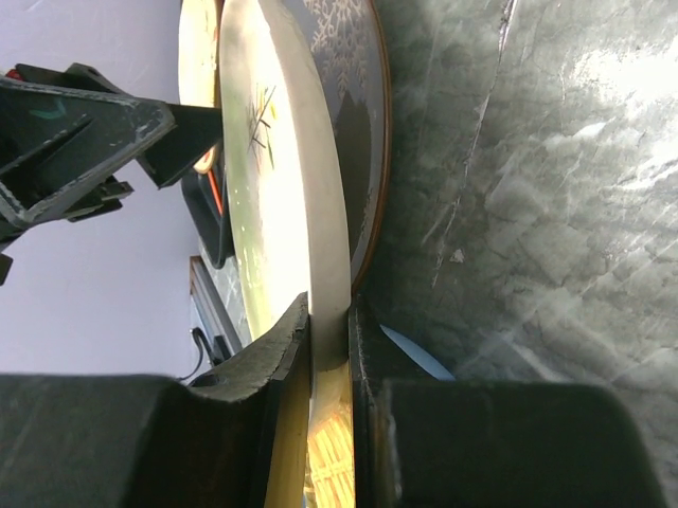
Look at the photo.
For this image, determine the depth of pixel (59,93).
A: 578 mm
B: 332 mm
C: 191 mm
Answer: C
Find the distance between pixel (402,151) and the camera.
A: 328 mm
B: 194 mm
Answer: B
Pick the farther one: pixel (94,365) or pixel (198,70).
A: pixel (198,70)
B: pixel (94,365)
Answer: B
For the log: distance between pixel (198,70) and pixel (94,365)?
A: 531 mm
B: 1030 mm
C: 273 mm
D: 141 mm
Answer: A
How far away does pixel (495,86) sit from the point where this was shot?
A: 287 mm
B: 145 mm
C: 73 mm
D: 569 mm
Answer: B
